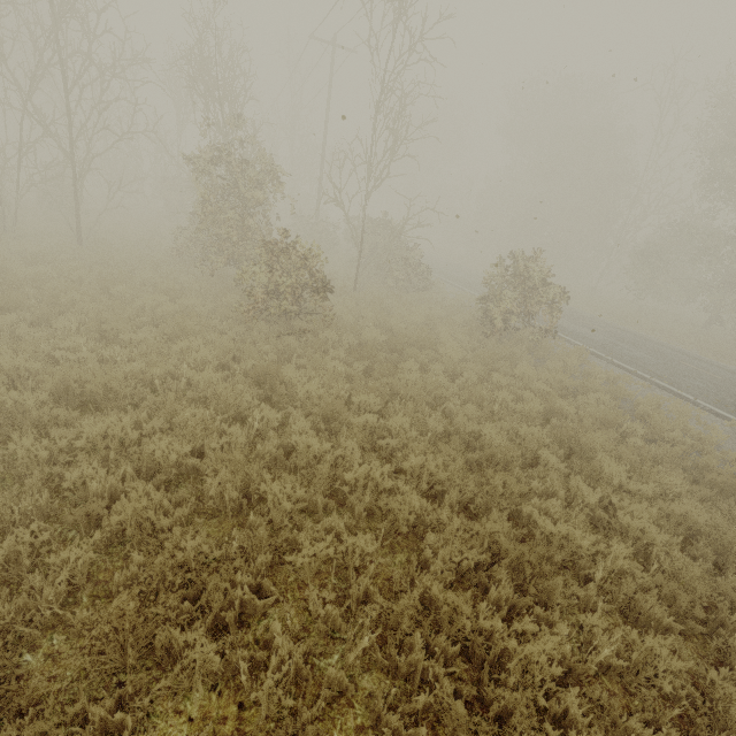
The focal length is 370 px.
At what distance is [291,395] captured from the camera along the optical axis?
7.41 meters

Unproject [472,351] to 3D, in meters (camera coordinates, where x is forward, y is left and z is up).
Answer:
(12.56, -3.55, 0.57)

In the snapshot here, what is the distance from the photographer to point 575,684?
3602 millimetres

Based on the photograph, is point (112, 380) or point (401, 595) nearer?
point (401, 595)

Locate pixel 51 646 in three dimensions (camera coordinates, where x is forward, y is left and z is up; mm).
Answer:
(3115, 2682, -2361)

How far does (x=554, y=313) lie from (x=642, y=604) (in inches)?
429

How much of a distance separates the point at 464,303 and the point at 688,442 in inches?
427

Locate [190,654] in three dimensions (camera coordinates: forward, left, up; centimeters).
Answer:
(281, 136, -219)

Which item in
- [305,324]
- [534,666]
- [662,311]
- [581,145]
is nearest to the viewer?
[534,666]

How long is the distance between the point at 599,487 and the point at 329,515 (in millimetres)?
4430

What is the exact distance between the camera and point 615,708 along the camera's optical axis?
3207 millimetres

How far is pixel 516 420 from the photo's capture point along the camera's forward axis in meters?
7.83

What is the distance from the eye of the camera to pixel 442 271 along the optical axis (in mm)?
26812

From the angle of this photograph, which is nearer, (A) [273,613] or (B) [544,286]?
(A) [273,613]

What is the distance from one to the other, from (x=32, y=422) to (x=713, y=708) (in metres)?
8.51

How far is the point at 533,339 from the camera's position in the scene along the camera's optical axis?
42.5 feet

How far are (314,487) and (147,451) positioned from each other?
223 centimetres

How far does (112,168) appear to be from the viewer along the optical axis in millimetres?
25219

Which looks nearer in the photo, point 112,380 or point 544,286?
point 112,380

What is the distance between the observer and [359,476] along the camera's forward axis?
5.07 m

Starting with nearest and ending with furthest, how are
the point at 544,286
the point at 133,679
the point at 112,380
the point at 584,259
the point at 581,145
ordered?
the point at 133,679 < the point at 112,380 < the point at 544,286 < the point at 581,145 < the point at 584,259

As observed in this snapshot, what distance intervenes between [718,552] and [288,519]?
6.26 metres

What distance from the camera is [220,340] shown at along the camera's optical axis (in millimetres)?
8672
